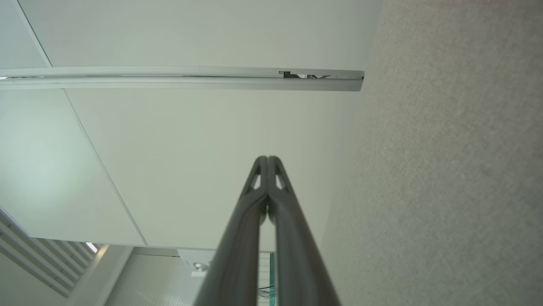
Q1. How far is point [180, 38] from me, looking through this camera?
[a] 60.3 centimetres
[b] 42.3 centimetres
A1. a

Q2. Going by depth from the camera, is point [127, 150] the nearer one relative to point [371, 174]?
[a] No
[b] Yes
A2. a

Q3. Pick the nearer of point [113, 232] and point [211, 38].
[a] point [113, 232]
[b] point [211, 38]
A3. b

